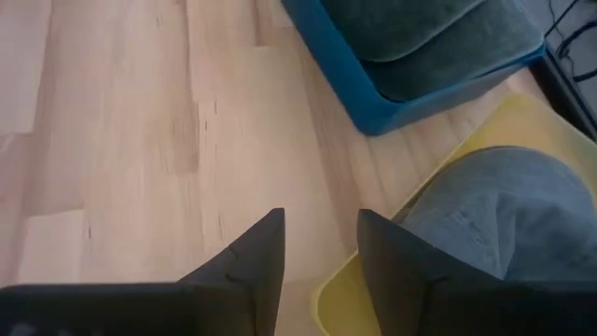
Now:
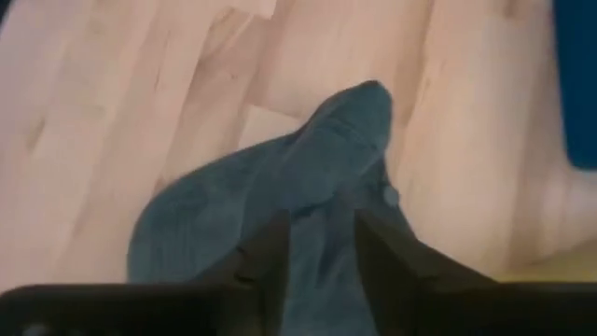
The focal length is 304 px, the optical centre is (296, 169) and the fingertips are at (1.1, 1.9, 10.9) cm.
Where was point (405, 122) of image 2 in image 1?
[194, 169]
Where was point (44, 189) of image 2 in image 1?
out of view
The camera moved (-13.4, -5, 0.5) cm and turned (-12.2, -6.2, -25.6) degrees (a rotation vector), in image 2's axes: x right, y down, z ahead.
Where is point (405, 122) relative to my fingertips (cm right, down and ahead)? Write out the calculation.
In image 1: (194, 169)
Lens distortion: small
With the camera's turn undone = (194, 169) rotated by (12.2, 6.2, 25.6) degrees = (250, 69)
Parallax in x = 250 - 405 = -155 px
Pixels from centre = 250 - 296 = -46 px
Depth = (focal length × move right - pixels from centre × move ahead) / parallax = (304 × (-13.4) - (-46) × 0.5) / (-155) = (-4073.6 - (-23)) / (-155) = -4050.6 / (-155) = 26.1 cm
Right of the camera = (x - centre x) × depth / focal length = (405 - 296) × 26.1 / 304 = 9.4 cm
Down from the camera = (y - centre y) × depth / focal length = (122 - 169) × 26.1 / 304 = -4.0 cm
Offset = (right, down, depth) - fingertips = (9.4, -4.0, 26.1) - (1.1, 1.9, 10.9) = (8.3, -5.9, 15.2) cm
Between the fingers? no
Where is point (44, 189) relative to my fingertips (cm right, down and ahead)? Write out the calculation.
In image 1: out of view, so can't triangulate
Depth ≈ 22.0 cm
Right of the camera ≈ -18.5 cm
Down from the camera ≈ 1.4 cm
Offset = (right, down, depth) - fingertips = (-18.5, 1.4, 22.0) - (1.1, 1.9, 10.9) = (-19.6, -0.5, 11.1) cm
Between the fingers? no
